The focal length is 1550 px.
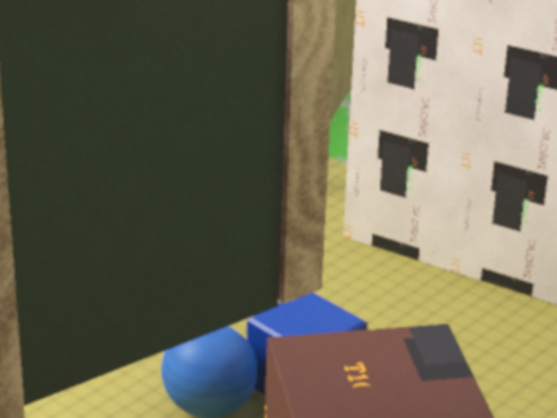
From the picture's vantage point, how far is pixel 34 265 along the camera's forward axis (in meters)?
0.335

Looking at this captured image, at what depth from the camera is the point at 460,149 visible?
0.715m

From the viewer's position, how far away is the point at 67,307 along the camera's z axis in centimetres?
34.6

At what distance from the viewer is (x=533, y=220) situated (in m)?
0.712
